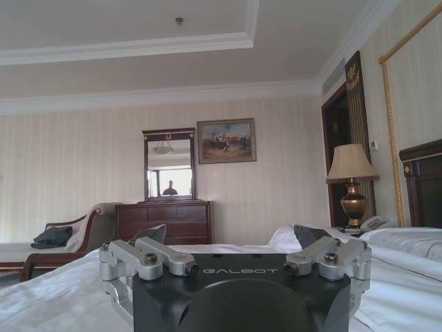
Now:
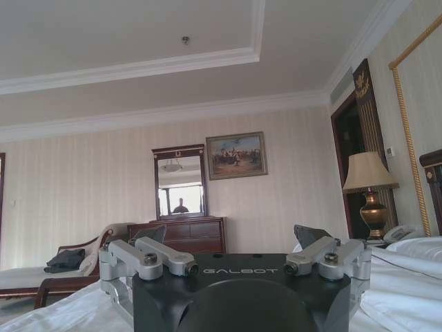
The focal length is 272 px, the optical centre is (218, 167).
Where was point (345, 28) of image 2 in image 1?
[340, 18]
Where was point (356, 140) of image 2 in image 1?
[344, 131]
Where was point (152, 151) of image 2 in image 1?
[143, 132]
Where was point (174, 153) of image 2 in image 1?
[164, 136]
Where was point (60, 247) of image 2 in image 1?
[47, 224]
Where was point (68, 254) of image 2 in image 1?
[55, 231]
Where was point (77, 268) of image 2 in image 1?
[64, 245]
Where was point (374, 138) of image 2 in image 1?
[360, 131]
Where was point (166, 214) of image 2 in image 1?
[155, 195]
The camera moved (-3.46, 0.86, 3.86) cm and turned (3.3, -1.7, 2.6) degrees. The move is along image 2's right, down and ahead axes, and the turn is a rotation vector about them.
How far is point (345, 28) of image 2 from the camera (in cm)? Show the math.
Same point in image 1: (340, 18)
Lens distortion: small
With the camera's turn undone = (340, 18) rotated by (-3.3, 1.7, -2.6) degrees = (340, 31)
Parallax in x = 340 - 345 = -5 px, too small to triangulate
Depth by eye ≈ 247.9 cm
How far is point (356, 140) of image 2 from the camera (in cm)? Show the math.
Same point in image 1: (344, 131)
Lens distortion: small
With the camera's turn undone = (344, 131) rotated by (-3.3, 1.7, -2.6) degrees = (352, 141)
Parallax in x = 352 - 356 = -4 px, too small to triangulate
Depth by eye ≈ 345.8 cm
